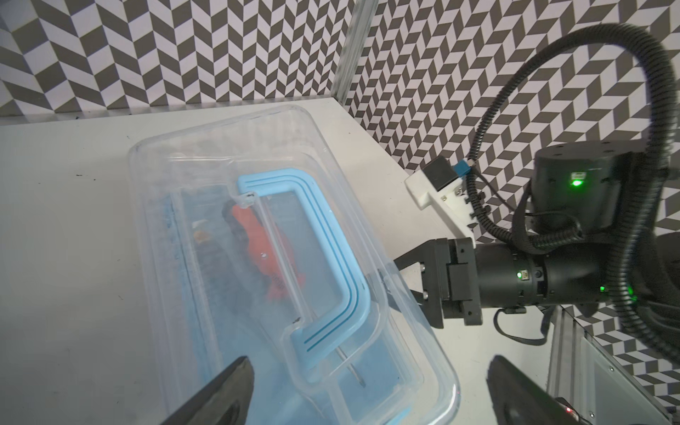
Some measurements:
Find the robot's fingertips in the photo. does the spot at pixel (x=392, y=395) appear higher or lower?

Lower

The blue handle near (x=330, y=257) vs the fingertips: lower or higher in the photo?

Higher

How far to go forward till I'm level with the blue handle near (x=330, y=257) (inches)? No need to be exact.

~3 in

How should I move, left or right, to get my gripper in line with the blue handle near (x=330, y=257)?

Left

